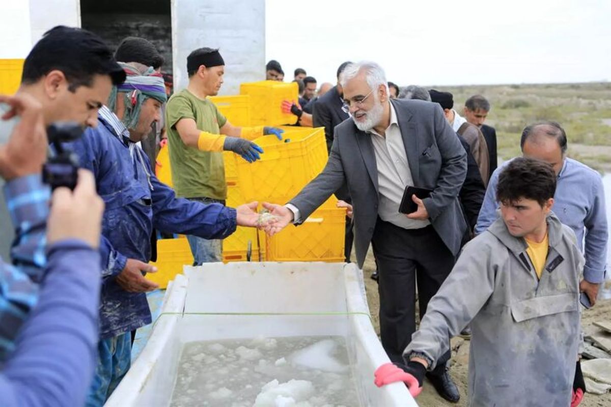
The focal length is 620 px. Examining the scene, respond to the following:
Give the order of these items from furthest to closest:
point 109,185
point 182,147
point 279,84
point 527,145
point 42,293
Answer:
1. point 279,84
2. point 182,147
3. point 527,145
4. point 109,185
5. point 42,293

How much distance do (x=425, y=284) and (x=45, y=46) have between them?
8.63 feet

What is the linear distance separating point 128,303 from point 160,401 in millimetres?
391

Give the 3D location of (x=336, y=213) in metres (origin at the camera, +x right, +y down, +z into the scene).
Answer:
(0.20, 0.06, 3.94)

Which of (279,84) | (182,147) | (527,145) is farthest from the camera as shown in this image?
(279,84)

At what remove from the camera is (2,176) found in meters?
1.16

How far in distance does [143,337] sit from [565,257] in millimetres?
2513

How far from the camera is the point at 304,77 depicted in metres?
12.2

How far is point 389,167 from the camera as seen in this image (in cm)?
345

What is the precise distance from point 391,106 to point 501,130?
88.3 feet

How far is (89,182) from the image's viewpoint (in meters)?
1.09

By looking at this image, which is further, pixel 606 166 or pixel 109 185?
pixel 606 166

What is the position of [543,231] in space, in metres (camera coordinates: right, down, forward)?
(0.91, 0.11, 2.37)

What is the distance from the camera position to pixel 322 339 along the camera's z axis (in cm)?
315

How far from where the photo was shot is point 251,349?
3016 millimetres

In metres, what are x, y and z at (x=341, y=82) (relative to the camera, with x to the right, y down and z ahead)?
(0.20, -0.66, 3.38)

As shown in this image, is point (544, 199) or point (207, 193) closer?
point (544, 199)

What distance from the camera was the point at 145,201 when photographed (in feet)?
7.88

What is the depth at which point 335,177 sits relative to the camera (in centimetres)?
347

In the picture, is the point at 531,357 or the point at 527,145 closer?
the point at 531,357

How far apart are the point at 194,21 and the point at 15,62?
3189mm

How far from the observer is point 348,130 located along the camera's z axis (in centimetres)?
350

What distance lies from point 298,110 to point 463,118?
1935mm
